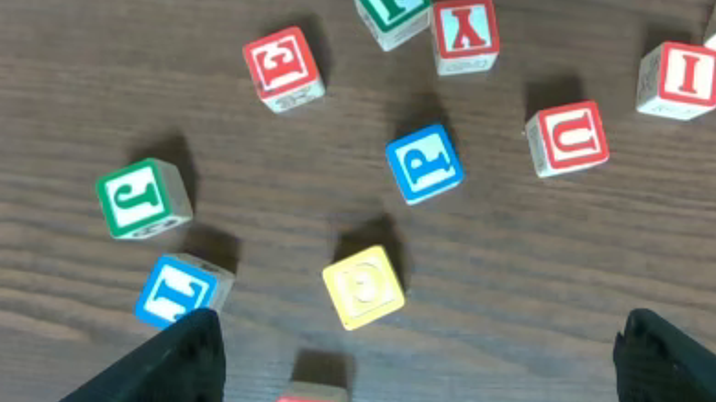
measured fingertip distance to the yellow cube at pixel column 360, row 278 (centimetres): 18
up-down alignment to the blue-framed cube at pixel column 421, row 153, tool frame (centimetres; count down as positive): 6
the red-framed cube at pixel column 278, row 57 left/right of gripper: left
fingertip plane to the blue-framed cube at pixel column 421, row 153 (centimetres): 18
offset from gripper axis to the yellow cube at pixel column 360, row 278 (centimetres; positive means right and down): -2, 11
